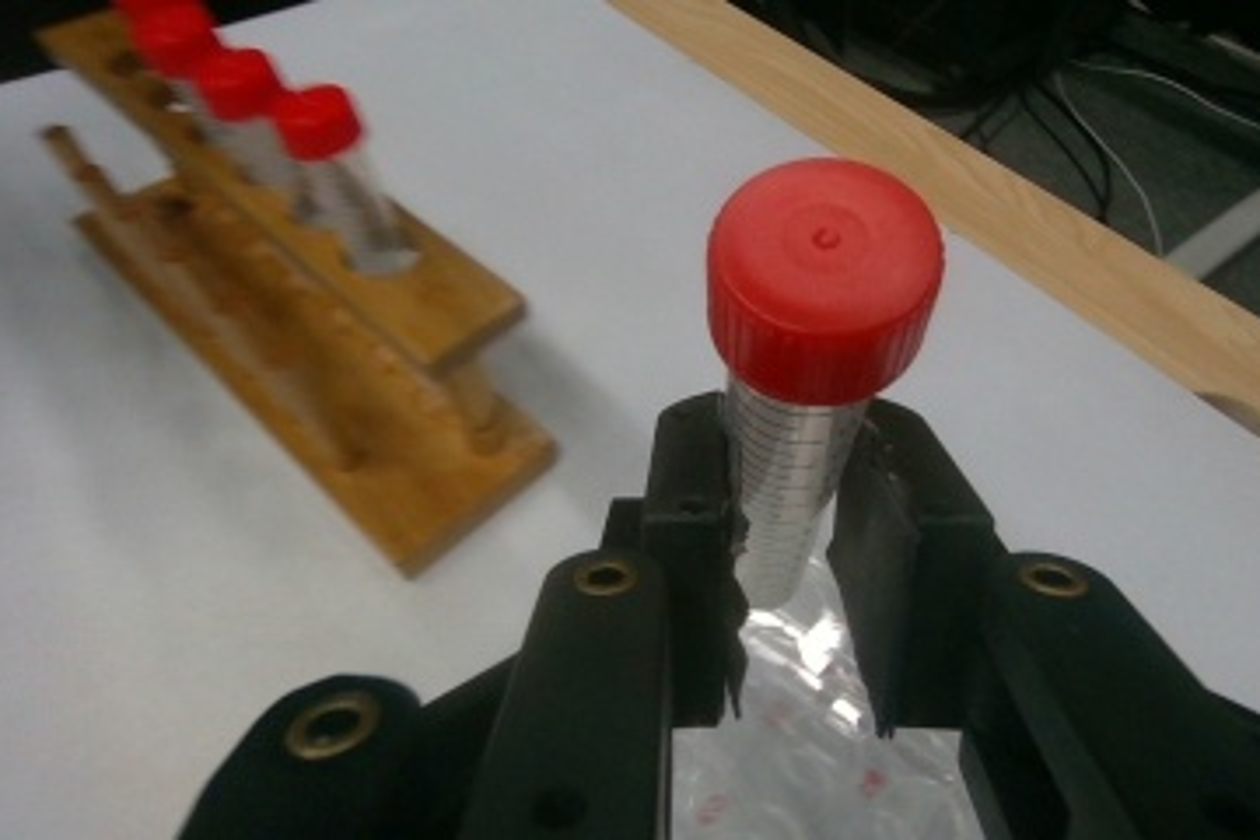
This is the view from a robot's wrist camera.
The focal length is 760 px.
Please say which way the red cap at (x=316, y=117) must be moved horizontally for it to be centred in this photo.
right
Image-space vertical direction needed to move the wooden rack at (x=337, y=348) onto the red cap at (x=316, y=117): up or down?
up
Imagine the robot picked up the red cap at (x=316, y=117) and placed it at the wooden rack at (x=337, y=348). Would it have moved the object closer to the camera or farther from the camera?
farther
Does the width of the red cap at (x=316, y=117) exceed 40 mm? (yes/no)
No
